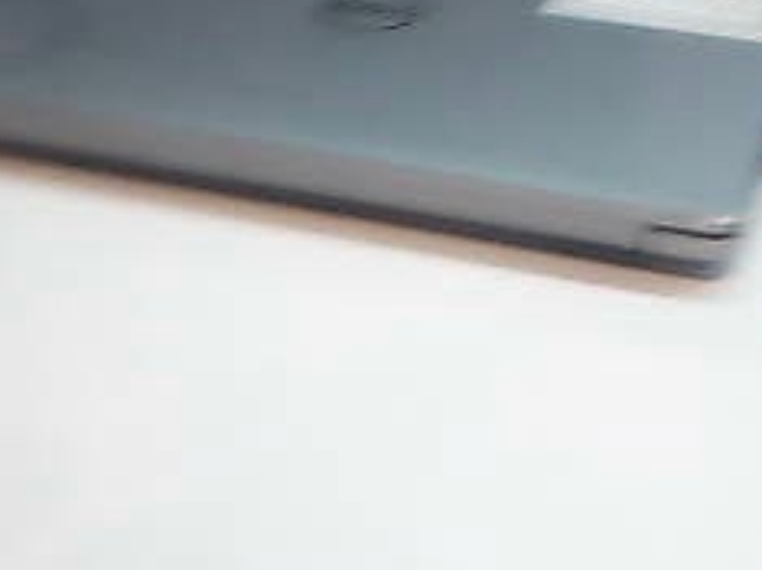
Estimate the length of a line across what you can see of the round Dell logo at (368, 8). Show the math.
Actual size ~ 4.1 cm
Edges: (317, 8), (424, 8)
Size in the image = 424 - 317 = 107 px
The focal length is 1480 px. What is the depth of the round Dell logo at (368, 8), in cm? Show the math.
Depth = focal length * actual size / size in the image = 1480 * 4.1 / 107 = 56.7 cm
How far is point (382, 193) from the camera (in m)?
0.465
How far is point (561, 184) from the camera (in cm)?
45.0
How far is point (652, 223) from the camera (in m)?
0.439
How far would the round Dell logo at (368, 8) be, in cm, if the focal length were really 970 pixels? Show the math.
Depth = focal length * actual size / size in the image = 970 * 4.1 / 107 = 37.2 cm
